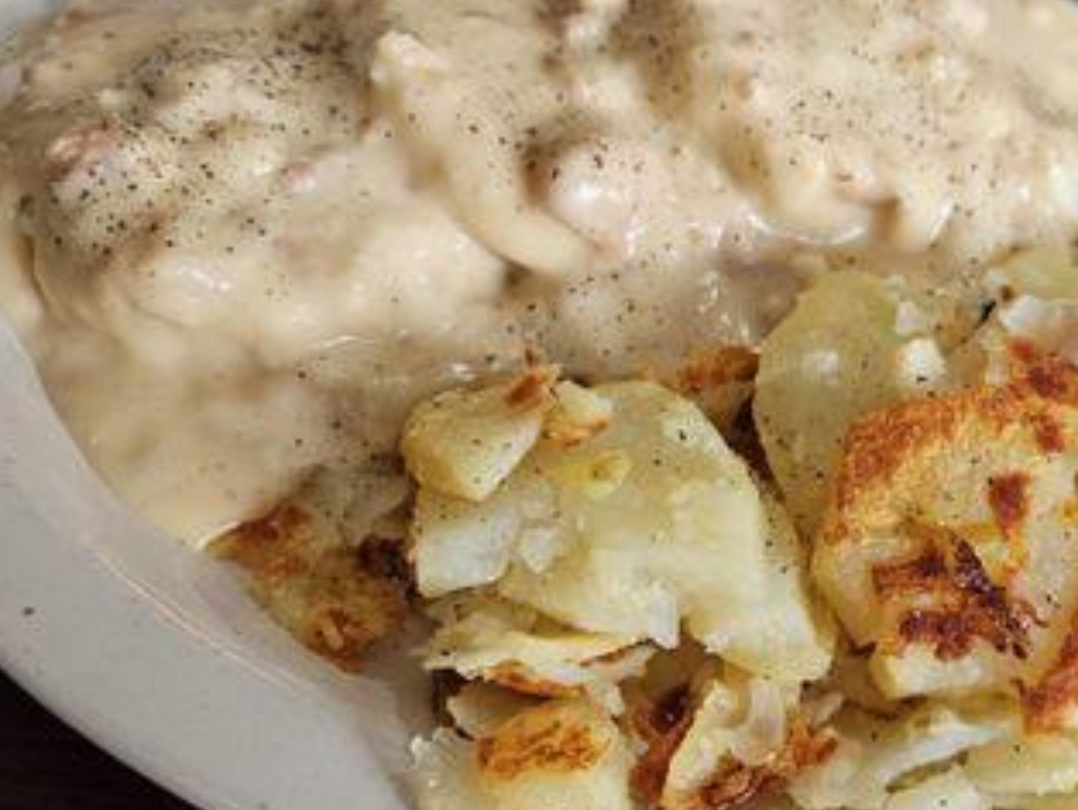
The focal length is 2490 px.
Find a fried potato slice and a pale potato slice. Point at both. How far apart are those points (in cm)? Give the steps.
Fried potato slice: at (987, 550), depth ≈ 34.3 cm
Pale potato slice: at (633, 540), depth ≈ 33.1 cm
Offset in the image plane ≈ 4.8 cm
Depth offset = 34.3 - 33.1 = 1.2 cm
Straight-line distance = √(offset in the image plane² + depth offset²) = √(4.8² + 1.2²) = 4.9 cm
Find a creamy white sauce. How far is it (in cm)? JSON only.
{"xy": [506, 180], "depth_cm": 37.3}
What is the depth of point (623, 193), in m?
0.380
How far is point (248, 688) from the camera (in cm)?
32.2
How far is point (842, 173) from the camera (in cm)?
39.5
